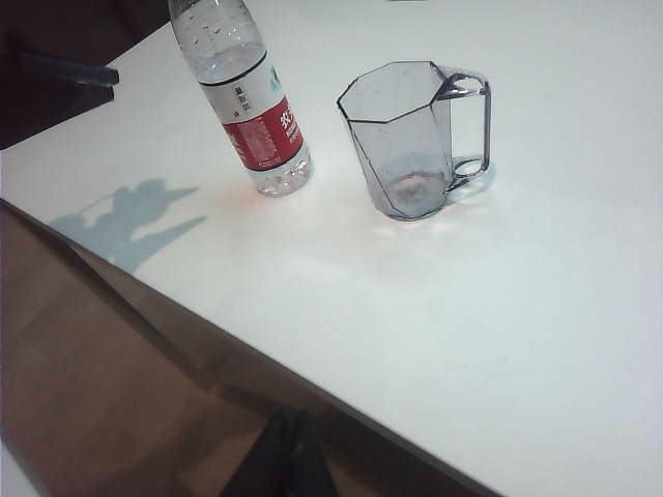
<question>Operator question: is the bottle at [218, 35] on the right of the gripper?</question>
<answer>nope</answer>
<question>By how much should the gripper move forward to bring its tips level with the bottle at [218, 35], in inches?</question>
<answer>12.7 in</answer>
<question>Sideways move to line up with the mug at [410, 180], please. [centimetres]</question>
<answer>right by 5.9 cm</answer>
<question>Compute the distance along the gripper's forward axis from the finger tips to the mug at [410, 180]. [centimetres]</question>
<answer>27.2 cm</answer>
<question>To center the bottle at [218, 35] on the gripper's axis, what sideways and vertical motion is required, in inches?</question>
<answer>left by 3.4 in; up by 1.2 in</answer>
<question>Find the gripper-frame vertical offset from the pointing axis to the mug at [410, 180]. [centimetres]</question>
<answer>down by 6.3 cm</answer>
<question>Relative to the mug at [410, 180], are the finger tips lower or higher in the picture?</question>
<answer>lower</answer>
